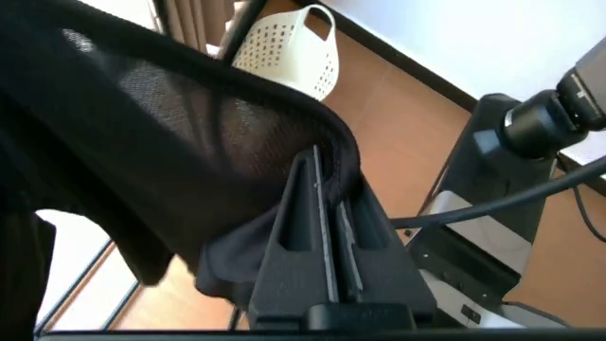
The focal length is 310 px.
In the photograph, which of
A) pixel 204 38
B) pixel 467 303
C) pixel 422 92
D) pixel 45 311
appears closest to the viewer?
pixel 467 303

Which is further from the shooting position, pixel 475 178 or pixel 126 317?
pixel 126 317

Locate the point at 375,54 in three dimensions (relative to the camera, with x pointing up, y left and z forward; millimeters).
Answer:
(622, -404, 1594)

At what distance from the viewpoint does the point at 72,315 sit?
3.337 feet

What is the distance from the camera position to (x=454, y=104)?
156.4 cm

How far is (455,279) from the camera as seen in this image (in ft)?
1.307

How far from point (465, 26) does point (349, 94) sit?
1.806 ft

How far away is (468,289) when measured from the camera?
15.53 inches

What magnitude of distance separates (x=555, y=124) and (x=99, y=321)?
1309mm

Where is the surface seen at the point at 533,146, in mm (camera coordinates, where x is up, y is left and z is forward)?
(38, -332, 426)

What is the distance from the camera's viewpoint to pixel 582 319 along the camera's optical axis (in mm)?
1316

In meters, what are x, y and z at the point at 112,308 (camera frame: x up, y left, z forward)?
(-0.461, 0.635, 1.045)

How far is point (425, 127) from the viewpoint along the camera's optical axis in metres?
1.483

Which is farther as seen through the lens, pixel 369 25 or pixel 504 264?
pixel 369 25

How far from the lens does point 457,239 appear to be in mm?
413

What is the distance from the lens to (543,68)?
1224 mm

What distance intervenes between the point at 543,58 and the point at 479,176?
3.746 ft

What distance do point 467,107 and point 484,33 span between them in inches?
15.11

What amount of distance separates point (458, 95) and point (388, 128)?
41.6 centimetres

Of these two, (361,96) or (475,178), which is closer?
(475,178)

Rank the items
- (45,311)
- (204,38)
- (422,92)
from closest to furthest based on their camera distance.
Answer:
1. (45,311)
2. (204,38)
3. (422,92)

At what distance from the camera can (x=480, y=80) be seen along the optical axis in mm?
1409

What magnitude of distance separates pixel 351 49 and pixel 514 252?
139.1cm
